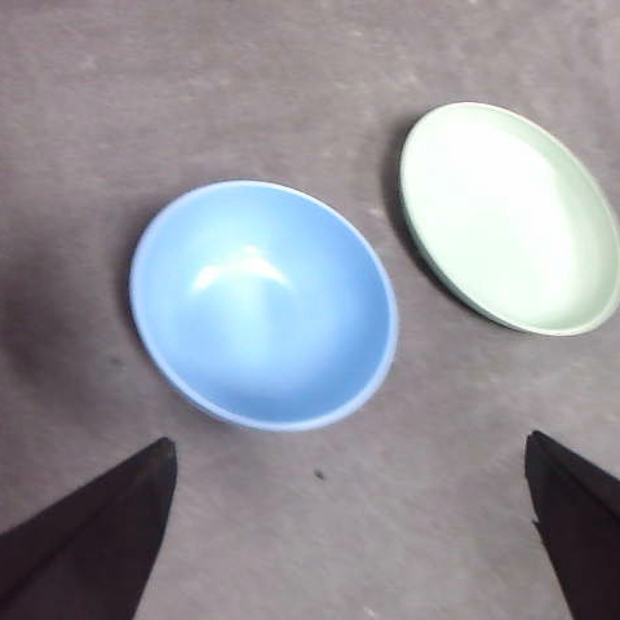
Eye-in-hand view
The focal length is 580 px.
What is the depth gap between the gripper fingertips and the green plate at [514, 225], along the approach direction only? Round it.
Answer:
14 in
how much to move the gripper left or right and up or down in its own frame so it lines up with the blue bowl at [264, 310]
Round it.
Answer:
2 in to the left; 2 in down
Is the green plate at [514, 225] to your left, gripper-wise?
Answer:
no
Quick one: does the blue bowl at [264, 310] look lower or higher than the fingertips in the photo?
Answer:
higher
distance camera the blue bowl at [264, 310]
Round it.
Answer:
14 in
